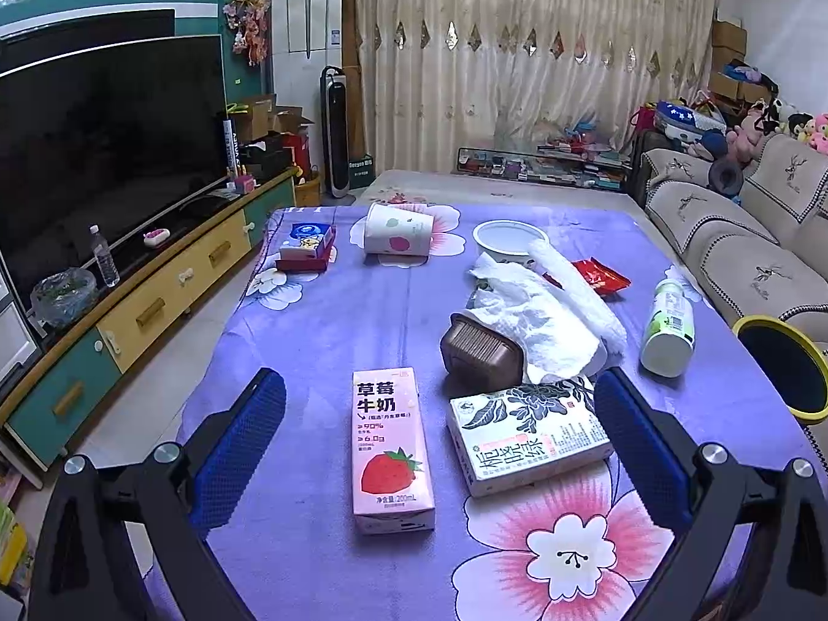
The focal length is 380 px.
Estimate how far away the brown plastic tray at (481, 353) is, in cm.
32.2
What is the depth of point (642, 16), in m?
2.098
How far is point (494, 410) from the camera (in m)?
0.275
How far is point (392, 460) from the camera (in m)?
0.227
